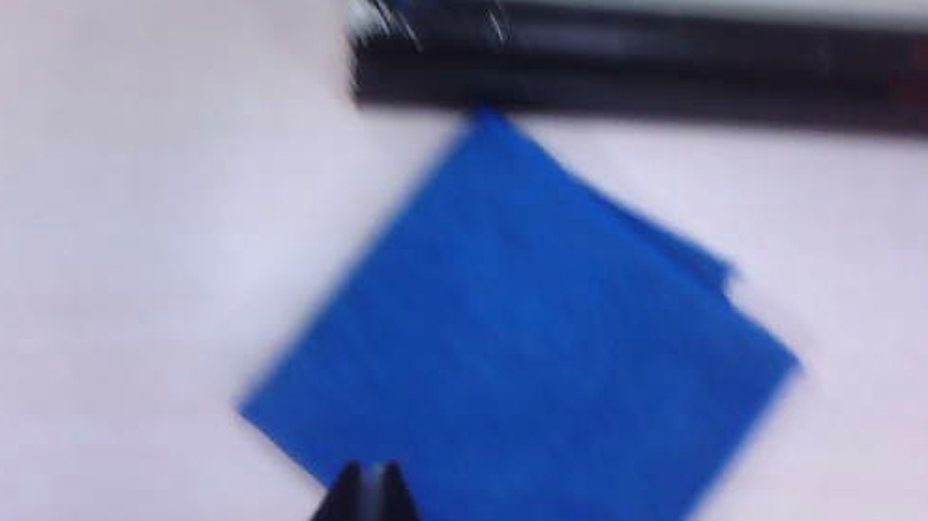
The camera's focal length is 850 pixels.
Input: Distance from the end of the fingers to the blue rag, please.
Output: 24.6 cm
